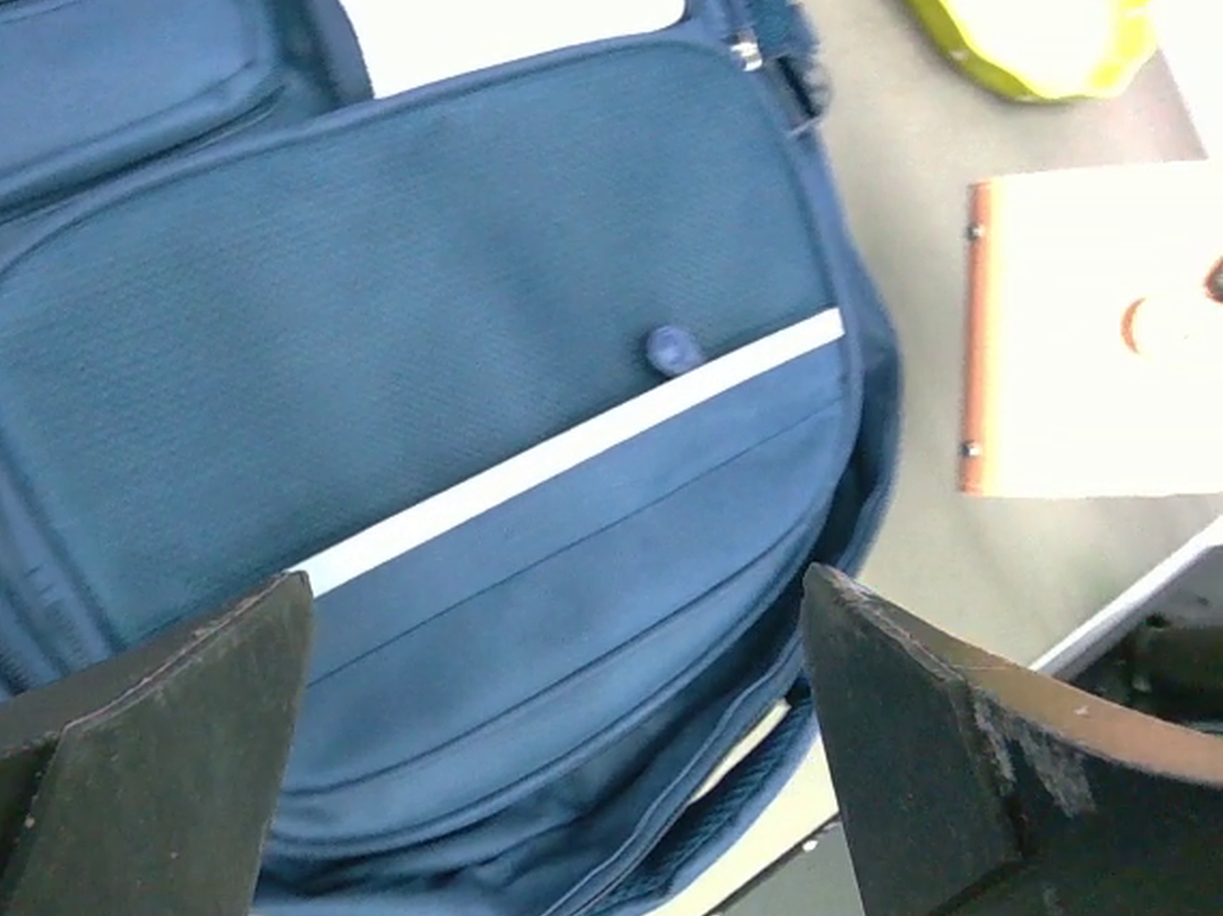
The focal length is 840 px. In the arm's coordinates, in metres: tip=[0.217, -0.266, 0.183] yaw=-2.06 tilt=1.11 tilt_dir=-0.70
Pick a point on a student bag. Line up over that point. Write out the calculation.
Student bag: pixel (432, 397)
Going straight down, the gripper lands at: (448, 609)
Error right in the picture ≈ -0.008 m
Error up in the picture ≈ 0.055 m
Picture right, in the arm's axes = (cos(yaw), sin(yaw)) = (cos(-2.06), sin(-2.06)) = (-0.470, -0.883)
Picture up, in the arm's axes = (-sin(yaw), cos(yaw)) = (0.883, -0.470)
Move = error right × picture right + error up × picture up = -0.008 × (-0.470, -0.883) + 0.055 × (0.883, -0.470) = (0.052, -0.019) m
Goal = tip + move = (0.217, -0.266) + (0.052, -0.019) = (0.269, -0.285) m
Distance to move = √(0.052² + (-0.019)²) = 0.055 m
Lined up to begin with (within 0.02 m)? 0.055 ≥ 0.02, so no
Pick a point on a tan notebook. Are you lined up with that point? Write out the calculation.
Tan notebook: pixel (1095, 333)
Going straight down, the gripper lands at: (448, 609)
Error right in the picture ≈ 0.199 m
Error up in the picture ≈ 0.090 m
Picture right, in the arm's axes = (cos(yaw), sin(yaw)) = (cos(-2.06), sin(-2.06)) = (-0.470, -0.883)
Picture up, in the arm's axes = (-sin(yaw), cos(yaw)) = (0.883, -0.470)
Move = error right × picture right + error up × picture up = 0.199 × (-0.470, -0.883) + 0.090 × (0.883, -0.470) = (-0.014, -0.218) m
Goal = tip + move = (0.217, -0.266) + (-0.014, -0.218) = (0.203, -0.484) m
Distance to move = √((-0.014)² + (-0.218)²) = 0.218 m
Lined up (within 0.02 m)? 0.218 ≥ 0.02, so no
